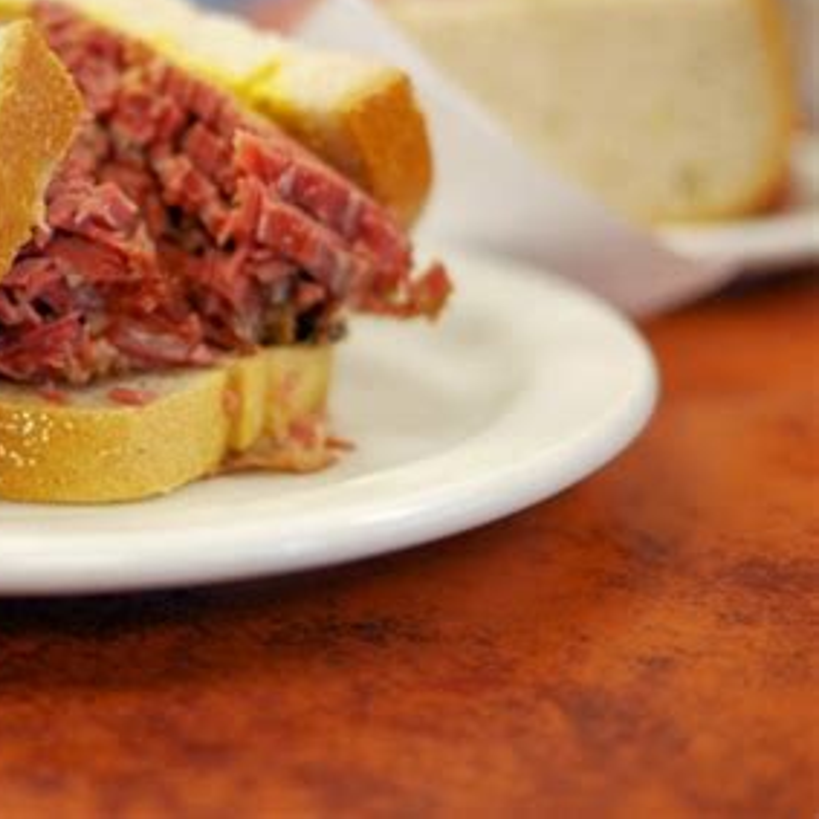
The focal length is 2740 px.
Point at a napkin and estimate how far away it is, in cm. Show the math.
Position in the image: (510, 183)
Edges: (308, 15), (678, 305)
Apparent size = sqrt((678 - 308)^2 + (305 - 15)^2) = 470 px
Real size ≈ 10.9 cm
Depth = focal length * real size / apparent size = 2740 * 10.9 / 470 = 63.5 cm
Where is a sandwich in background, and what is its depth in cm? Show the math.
Position in the image: (614, 65)
Edges: (279, 1), (788, 134)
Apparent size = sqrt((788 - 279)^2 + (134 - 1)^2) = 526 px
Real size ≈ 14.0 cm
Depth = focal length * real size / apparent size = 2740 * 14.0 / 526 = 72.9 cm
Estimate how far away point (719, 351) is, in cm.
62.5
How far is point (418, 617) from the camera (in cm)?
46.2
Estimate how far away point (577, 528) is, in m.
0.51
